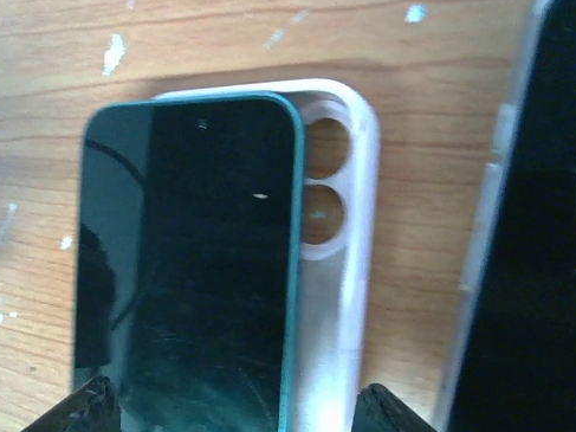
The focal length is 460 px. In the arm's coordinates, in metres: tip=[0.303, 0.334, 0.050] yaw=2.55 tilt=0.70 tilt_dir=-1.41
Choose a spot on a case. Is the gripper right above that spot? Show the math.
Case: at (334, 273)
Where the gripper would land: (294, 367)
Gap right in the image ~ 0.008 m
Gap up in the image ~ 0.024 m
Image right, in the arm's axes = (cos(yaw), sin(yaw)) = (cos(2.55), sin(2.55)) = (-0.830, 0.558)
Image up, in the arm's axes = (-sin(yaw), cos(yaw)) = (-0.558, -0.830)
Move = gap right * image right + gap up * image up = 0.008 * (-0.830, 0.558) + 0.024 * (-0.558, -0.830) = (-0.020, -0.015) m
New position = tip + move = (0.303, 0.334) + (-0.020, -0.015) = (0.283, 0.319) m
Distance to move = sqrt((-0.020)**2 + (-0.015)**2) = 0.025 m
Lined up (within 0.02 m)? 0.025 >= 0.02, so no
